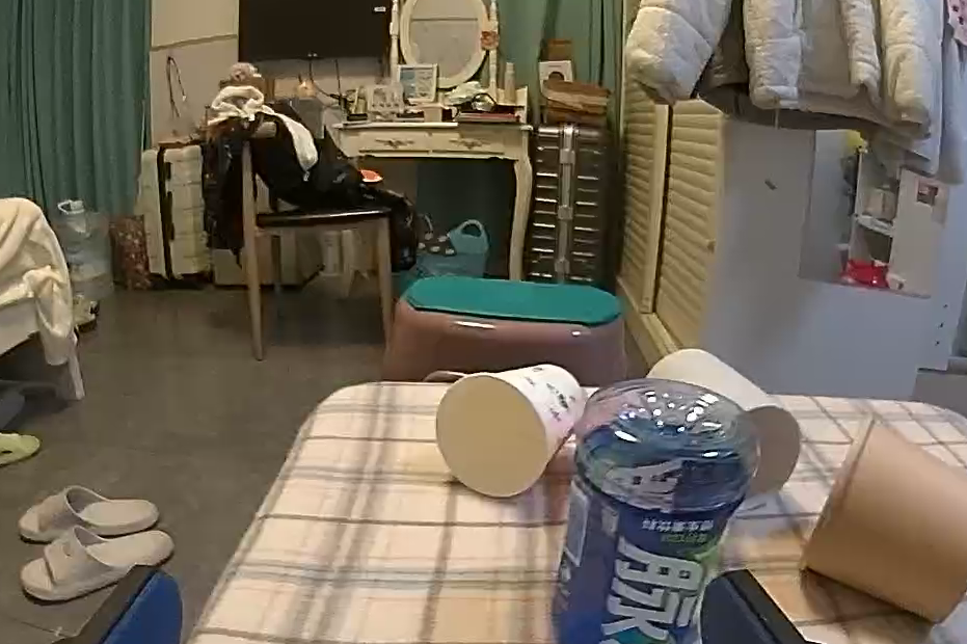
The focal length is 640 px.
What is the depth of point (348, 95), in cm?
255.2
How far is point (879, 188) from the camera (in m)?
2.486
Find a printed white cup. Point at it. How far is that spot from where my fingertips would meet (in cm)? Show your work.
Where the fingertips would meet: pixel (438, 559), depth ~ 13.1 cm
Printed white cup: pixel (511, 430), depth ~ 34.8 cm
Forward = object depth - fingertip depth = 34.8 - 13.1 = 21.7 cm
Right of the fingertips ~ 4.0 cm
Down from the fingertips ~ -1.4 cm
Total distance = sqrt(forward**2 + right**2 + down**2) = sqrt(21.7**2 + 4.0**2 + (-1.4)**2) = 22.1 cm
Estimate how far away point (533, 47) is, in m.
2.394
